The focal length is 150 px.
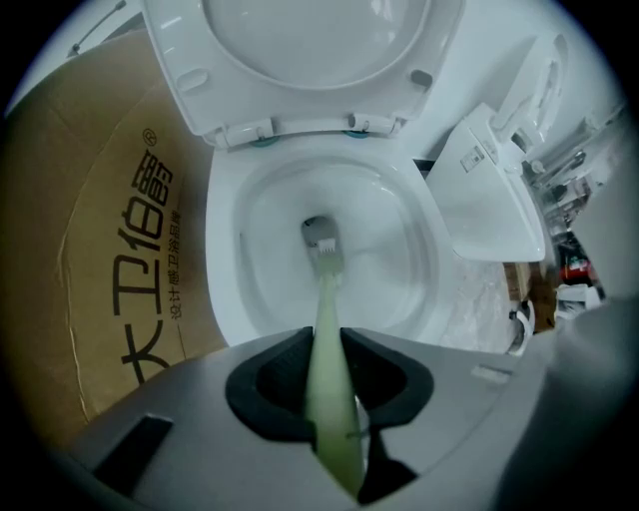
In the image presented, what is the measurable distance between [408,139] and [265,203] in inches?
27.00

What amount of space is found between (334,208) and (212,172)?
0.864 feet

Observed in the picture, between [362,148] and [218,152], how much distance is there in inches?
9.82

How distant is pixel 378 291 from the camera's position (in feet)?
0.880

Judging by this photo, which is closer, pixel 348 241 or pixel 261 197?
pixel 261 197

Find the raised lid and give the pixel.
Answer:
(310, 41)

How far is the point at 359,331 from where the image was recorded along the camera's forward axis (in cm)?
9.6

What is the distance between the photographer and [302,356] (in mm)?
83

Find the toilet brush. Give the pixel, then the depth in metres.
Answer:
(324, 328), 0.105 metres

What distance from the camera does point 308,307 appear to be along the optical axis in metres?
0.269

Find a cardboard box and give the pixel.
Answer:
[110,249]

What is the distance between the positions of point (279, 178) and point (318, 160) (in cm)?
7.7

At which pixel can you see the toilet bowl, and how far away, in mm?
(226,259), 164 mm

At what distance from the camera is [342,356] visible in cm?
8.6

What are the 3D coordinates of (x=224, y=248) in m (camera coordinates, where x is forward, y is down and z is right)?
(0.167, -0.008, -0.120)

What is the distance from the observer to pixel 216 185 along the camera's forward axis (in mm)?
185

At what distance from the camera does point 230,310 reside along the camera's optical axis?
15.0cm

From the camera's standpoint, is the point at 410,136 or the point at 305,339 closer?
the point at 305,339

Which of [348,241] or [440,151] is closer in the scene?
[348,241]

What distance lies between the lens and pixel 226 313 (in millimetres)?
149

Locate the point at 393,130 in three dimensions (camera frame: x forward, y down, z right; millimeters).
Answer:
(207, -220, 128)
